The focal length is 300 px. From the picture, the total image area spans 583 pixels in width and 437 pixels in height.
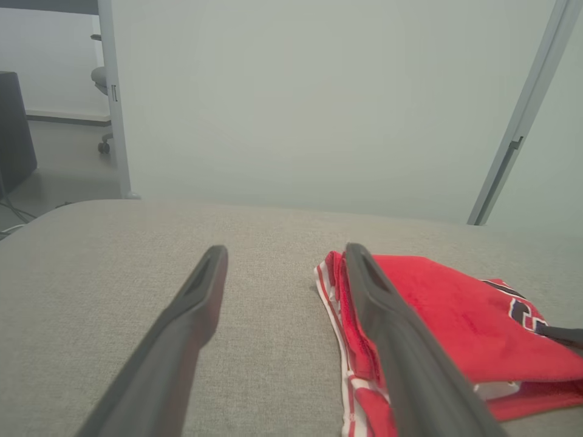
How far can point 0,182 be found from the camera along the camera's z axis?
1.258 metres

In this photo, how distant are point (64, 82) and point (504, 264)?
309.3 cm

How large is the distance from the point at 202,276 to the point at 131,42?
0.790 m

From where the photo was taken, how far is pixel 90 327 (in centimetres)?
23.4

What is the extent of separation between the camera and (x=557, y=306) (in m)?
0.320

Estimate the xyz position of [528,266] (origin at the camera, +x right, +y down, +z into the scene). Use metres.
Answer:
(0.328, 0.066, 0.400)

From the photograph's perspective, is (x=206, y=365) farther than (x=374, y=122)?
No

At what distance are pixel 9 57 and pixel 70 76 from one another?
1.586ft

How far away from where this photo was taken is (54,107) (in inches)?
95.82

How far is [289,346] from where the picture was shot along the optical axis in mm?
238

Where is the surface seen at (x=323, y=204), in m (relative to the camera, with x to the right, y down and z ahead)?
(0.090, -0.039, 0.840)

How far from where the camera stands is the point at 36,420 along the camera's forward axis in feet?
0.557

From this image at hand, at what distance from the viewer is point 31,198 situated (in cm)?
138.2

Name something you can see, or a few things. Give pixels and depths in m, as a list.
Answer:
- garment [450,316]: 0.229 m

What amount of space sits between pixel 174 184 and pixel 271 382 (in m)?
0.712

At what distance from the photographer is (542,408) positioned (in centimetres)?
20.5

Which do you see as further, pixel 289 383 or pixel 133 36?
pixel 133 36

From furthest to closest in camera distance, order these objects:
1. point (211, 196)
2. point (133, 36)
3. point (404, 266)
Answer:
1. point (211, 196)
2. point (133, 36)
3. point (404, 266)
